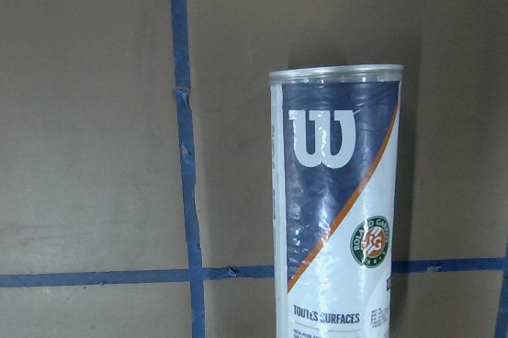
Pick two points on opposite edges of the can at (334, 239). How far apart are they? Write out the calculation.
Real size: about 6.8 cm
Opposite edges: (274, 239), (390, 239)
Size in the image = 390 - 274 = 116 px
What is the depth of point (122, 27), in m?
0.273
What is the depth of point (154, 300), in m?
0.322
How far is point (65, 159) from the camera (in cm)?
29.3
